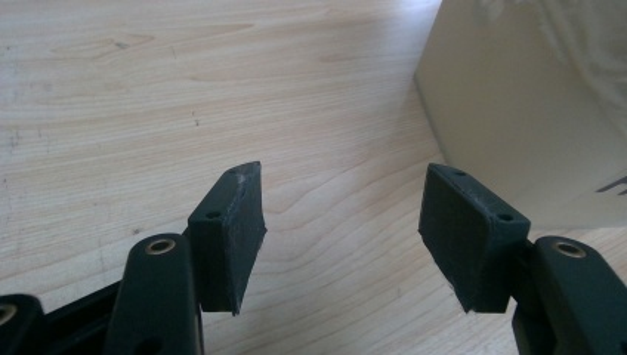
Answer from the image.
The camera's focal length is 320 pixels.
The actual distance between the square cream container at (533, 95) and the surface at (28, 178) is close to 23.3 cm.
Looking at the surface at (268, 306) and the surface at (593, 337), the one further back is the surface at (268, 306).
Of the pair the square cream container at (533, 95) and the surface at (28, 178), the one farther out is the surface at (28, 178).
